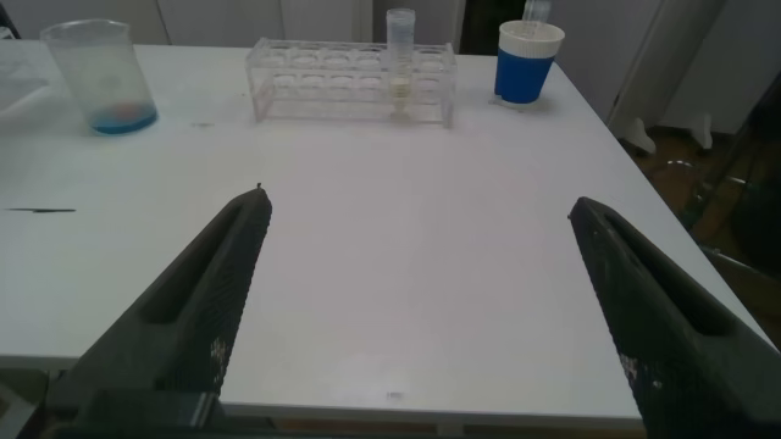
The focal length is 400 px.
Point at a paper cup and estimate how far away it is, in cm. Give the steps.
Position in the image: (527, 54)
Edge pixels: (498, 62), (551, 66)
Apparent size = √((551 − 498)² + (66 − 62)²) = 53 px
Real size ≈ 6.5 cm
Depth = focal length × real size ÷ apparent size = 400 × 6.5 ÷ 53 = 49.1 cm
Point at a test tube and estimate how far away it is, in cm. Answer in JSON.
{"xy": [399, 46], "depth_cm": 44.0}
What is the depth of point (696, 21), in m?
1.471
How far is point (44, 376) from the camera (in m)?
0.265
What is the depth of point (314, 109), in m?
0.482
